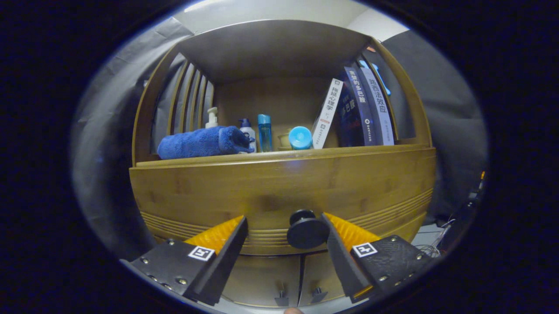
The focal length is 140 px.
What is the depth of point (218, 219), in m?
0.149
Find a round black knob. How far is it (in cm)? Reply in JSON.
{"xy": [307, 231], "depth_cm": 11.5}
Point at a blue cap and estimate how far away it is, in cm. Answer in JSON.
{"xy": [300, 138], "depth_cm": 19.5}
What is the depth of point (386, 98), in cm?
25.9
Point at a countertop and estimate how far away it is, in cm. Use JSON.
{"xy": [371, 150], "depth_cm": 15.9}
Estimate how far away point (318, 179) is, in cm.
15.2
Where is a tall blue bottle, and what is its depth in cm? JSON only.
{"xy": [264, 132], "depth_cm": 42.6}
